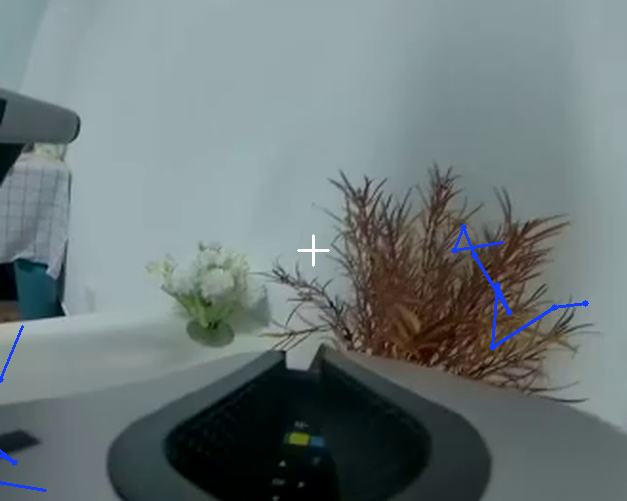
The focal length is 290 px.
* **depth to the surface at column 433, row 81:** 0.297 m
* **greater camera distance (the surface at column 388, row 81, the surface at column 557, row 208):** The surface at column 388, row 81
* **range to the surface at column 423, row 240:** 0.291 m
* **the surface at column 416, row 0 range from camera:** 0.292 m
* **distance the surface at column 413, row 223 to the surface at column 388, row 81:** 0.188 m
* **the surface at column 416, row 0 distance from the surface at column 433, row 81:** 0.130 m
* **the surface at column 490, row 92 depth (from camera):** 0.265 m
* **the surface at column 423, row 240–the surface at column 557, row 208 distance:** 0.144 m
